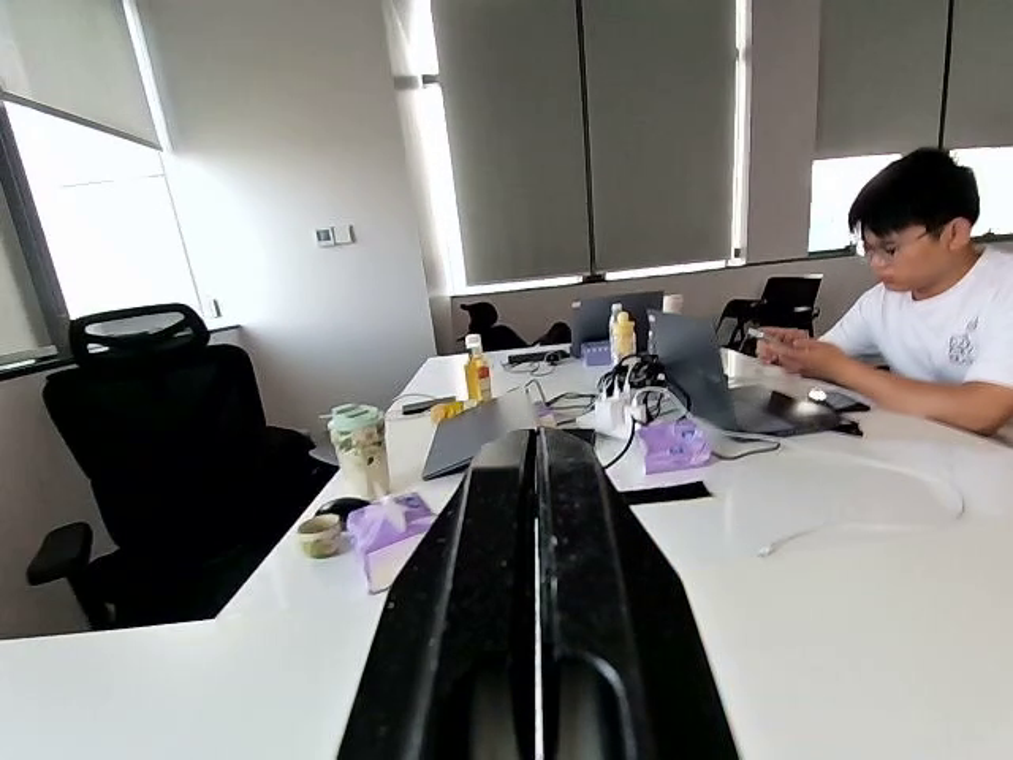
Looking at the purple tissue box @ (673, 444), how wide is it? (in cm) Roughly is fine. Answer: 10 centimetres
